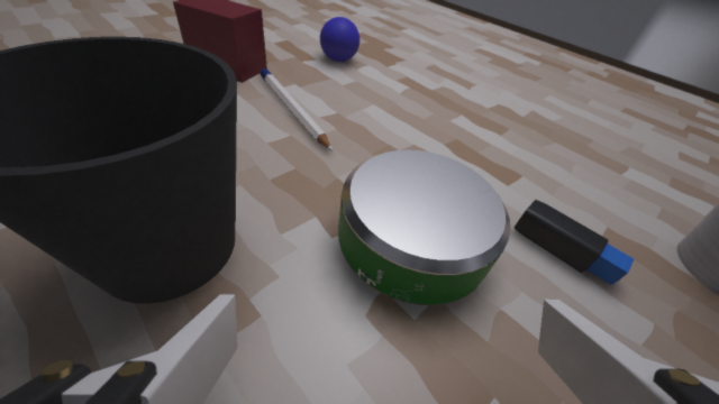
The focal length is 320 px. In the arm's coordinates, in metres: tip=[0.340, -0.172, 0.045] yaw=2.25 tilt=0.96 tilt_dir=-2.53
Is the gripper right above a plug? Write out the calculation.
Plug: at (573, 242)
Spot straight below the gripper: (372, 365)
Gap right in the picture ~ 0.107 m
Gap up in the picture ~ 0.063 m
Picture right, in the arm's axes = (cos(yaw), sin(yaw)) = (cos(2.25), sin(2.25)) = (-0.628, 0.778)
Picture up, in the arm's axes = (-sin(yaw), cos(yaw)) = (-0.778, -0.628)
Move = gap right * picture right + gap up * picture up = 0.107 * (-0.628, 0.778) + 0.063 * (-0.778, -0.628) = (-0.116, 0.044) m
New position = tip + move = (0.340, -0.172) + (-0.116, 0.044) = (0.224, -0.128) m
Distance to move = sqrt((-0.116)**2 + 0.044**2) = 0.124 m
Lined up (within 0.02 m)? 0.124 >= 0.02, so no
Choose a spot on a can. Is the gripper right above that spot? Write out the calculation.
Can: at (420, 227)
Spot straight below the gripper: (372, 365)
Gap right in the picture ~ 0.017 m
Gap up in the picture ~ 0.048 m
Picture right, in the arm's axes = (cos(yaw), sin(yaw)) = (cos(2.25), sin(2.25)) = (-0.628, 0.778)
Picture up, in the arm's axes = (-sin(yaw), cos(yaw)) = (-0.778, -0.628)
Move = gap right * picture right + gap up * picture up = 0.017 * (-0.628, 0.778) + 0.048 * (-0.778, -0.628) = (-0.048, -0.017) m
New position = tip + move = (0.340, -0.172) + (-0.048, -0.017) = (0.292, -0.189) m
Distance to move = sqrt((-0.048)**2 + (-0.017)**2) = 0.051 m
Lined up (within 0.02 m)? 0.051 >= 0.02, so no
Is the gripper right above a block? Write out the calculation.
Block: at (225, 33)
Spot straight below the gripper: (372, 365)
Gap right in the picture ~ -0.127 m
Gap up in the picture ~ 0.242 m
Picture right, in the arm's axes = (cos(yaw), sin(yaw)) = (cos(2.25), sin(2.25)) = (-0.628, 0.778)
Picture up, in the arm's axes = (-sin(yaw), cos(yaw)) = (-0.778, -0.628)
Move = gap right * picture right + gap up * picture up = -0.127 * (-0.628, 0.778) + 0.242 * (-0.778, -0.628) = (-0.109, -0.251) m
New position = tip + move = (0.340, -0.172) + (-0.109, -0.251) = (0.231, -0.423) m
Distance to move = sqrt((-0.109)**2 + (-0.251)**2) = 0.274 m
Lined up (within 0.02 m)? 0.274 >= 0.02, so no
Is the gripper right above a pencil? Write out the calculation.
Pencil: at (296, 109)
Spot straight below the gripper: (372, 365)
Gap right in the picture ~ -0.061 m
Gap up in the picture ~ 0.188 m
Picture right, in the arm's axes = (cos(yaw), sin(yaw)) = (cos(2.25), sin(2.25)) = (-0.628, 0.778)
Picture up, in the arm's axes = (-sin(yaw), cos(yaw)) = (-0.778, -0.628)
Move = gap right * picture right + gap up * picture up = -0.061 * (-0.628, 0.778) + 0.188 * (-0.778, -0.628) = (-0.108, -0.166) m
New position = tip + move = (0.340, -0.172) + (-0.108, -0.166) = (0.232, -0.338) m
Distance to move = sqrt((-0.108)**2 + (-0.166)**2) = 0.198 m
Lined up (within 0.02 m)? 0.198 >= 0.02, so no
